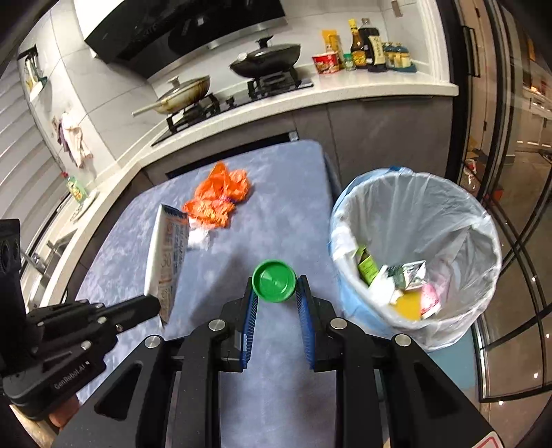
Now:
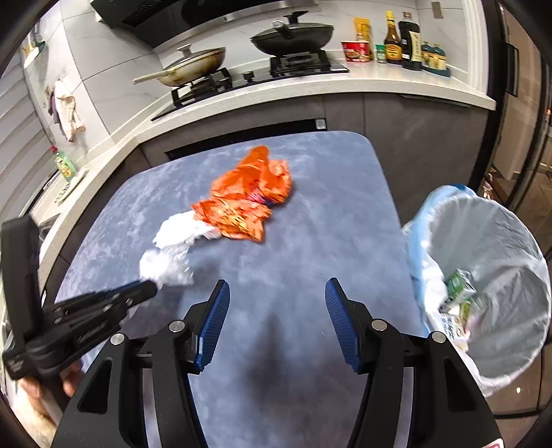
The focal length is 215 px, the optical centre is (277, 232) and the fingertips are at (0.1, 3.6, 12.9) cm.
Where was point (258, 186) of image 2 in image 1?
[223, 189]
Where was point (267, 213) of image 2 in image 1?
[230, 207]
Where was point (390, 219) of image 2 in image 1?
[318, 200]
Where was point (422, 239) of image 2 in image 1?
[337, 210]
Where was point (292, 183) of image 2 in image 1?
[252, 186]
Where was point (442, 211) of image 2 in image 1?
[367, 189]
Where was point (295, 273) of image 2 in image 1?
[246, 243]
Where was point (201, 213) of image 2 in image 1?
[187, 211]
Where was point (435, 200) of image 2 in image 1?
[360, 181]
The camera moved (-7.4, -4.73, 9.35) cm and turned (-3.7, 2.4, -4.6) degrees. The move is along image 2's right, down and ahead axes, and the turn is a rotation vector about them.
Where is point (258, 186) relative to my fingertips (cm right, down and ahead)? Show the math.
Match in image 1: (223, 189)
Lens distortion: small
Without the rotation = (223, 189) rotated by (3.7, -2.4, 4.6) degrees = (217, 169)
Shift in x = 217 - 258 = -41 px
Pixels from centre = 217 - 277 = -60 px
Depth = (focal length × move right - pixels from centre × move ahead) / shift = (215 × (-7.4) - (-60) × 9.35) / (-41) = (-1591 - (-561)) / (-41) = -1030 / (-41) = 25.1 cm
Right of the camera = (x - centre x) × depth / focal length = (258 - 277) × 25.1 / 215 = -2.2 cm
Down from the camera = (y - centre y) × depth / focal length = (186 - 232) × 25.1 / 215 = -5.4 cm
From the fingertips = (right, down, depth) - fingertips = (-2.2, -5.4, 25.1) - (0.1, 3.6, 12.9) = (-2.3, -9.0, 12.2) cm
Between the fingers? no
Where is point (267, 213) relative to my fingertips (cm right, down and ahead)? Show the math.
Match in image 1: (230, 207)
Lens distortion: small
Without the rotation = (230, 207) rotated by (3.7, -2.4, 4.6) degrees = (223, 188)
Shift in x = 223 - 267 = -44 px
Pixels from centre = 223 - 277 = -54 px
Depth = (focal length × move right - pixels from centre × move ahead) / shift = (215 × (-7.4) - (-54) × 9.35) / (-44) = (-1591 - (-504.9)) / (-44) = -1086.1 / (-44) = 24.7 cm
Right of the camera = (x - centre x) × depth / focal length = (267 - 277) × 24.7 / 215 = -1.1 cm
Down from the camera = (y - centre y) × depth / focal length = (213 - 232) × 24.7 / 215 = -2.2 cm
From the fingertips = (right, down, depth) - fingertips = (-1.1, -2.2, 24.7) - (0.1, 3.6, 12.9) = (-1.2, -5.8, 11.8) cm
Between the fingers? no
